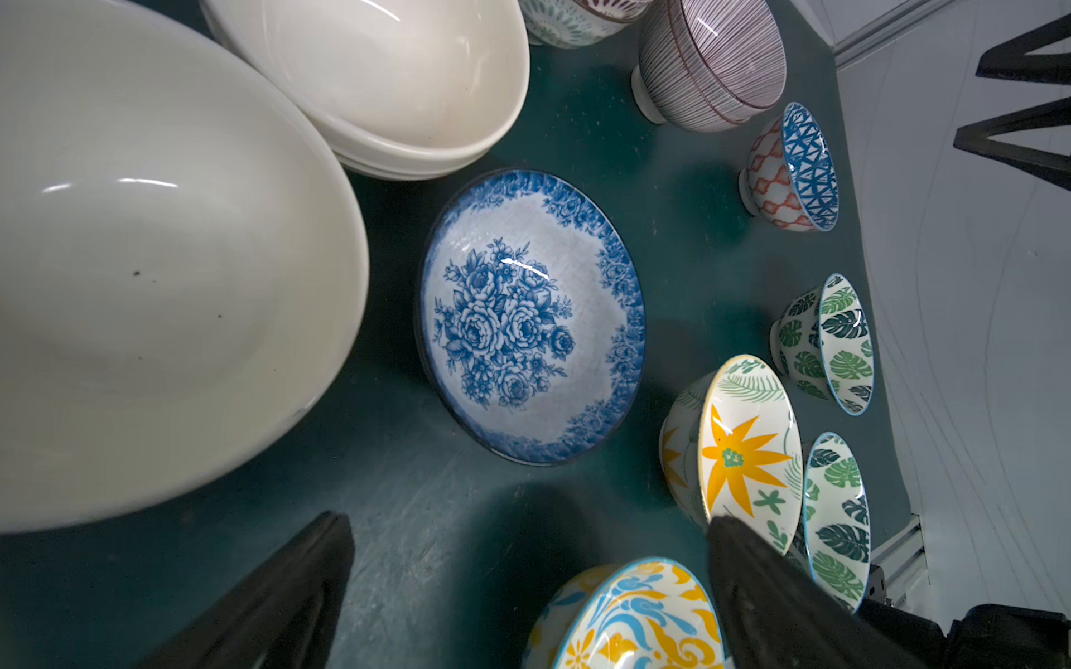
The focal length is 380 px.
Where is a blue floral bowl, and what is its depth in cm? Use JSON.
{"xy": [530, 300], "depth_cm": 20.1}
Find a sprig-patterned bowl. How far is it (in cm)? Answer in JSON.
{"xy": [820, 333], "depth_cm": 31.5}
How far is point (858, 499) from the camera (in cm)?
32.2
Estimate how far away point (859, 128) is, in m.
0.61
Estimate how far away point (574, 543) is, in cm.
21.3
